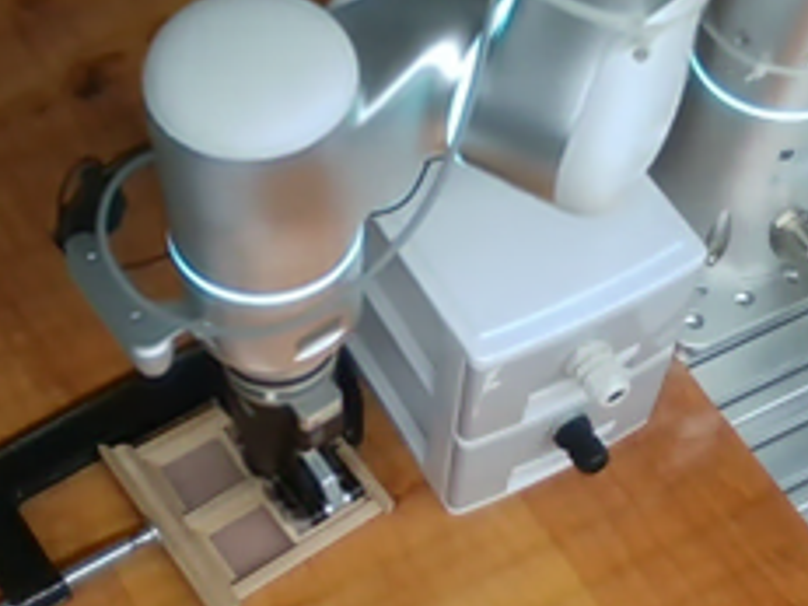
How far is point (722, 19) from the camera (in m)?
1.048
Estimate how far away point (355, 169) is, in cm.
75.1
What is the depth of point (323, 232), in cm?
77.0
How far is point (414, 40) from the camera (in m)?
0.731
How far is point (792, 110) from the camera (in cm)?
107.7
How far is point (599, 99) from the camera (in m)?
0.731
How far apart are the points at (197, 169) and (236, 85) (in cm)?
5.8
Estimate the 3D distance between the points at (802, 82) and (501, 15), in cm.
38.0
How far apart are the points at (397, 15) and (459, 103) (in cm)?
5.4
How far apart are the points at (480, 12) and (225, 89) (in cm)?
14.7
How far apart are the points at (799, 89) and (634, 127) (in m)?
0.369
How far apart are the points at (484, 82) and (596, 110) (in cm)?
5.6
